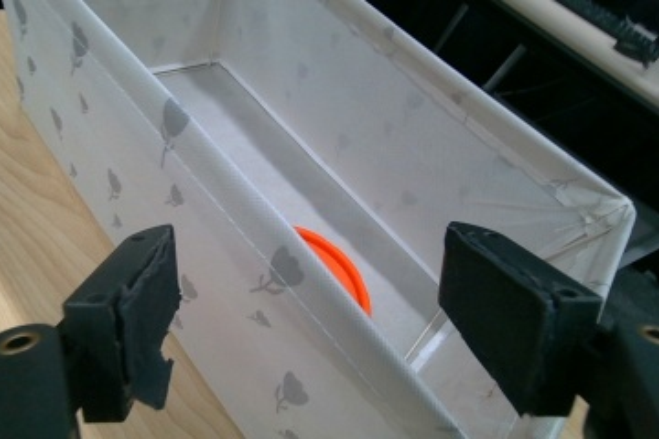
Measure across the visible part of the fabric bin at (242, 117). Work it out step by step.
True size ~ 42.3 cm
Opposite edges: (97, 218), (632, 218)
Apparent size = 632 - 97 = 535 px
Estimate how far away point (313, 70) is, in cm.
46.3
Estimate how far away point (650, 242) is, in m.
1.293
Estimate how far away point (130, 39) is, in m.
0.452
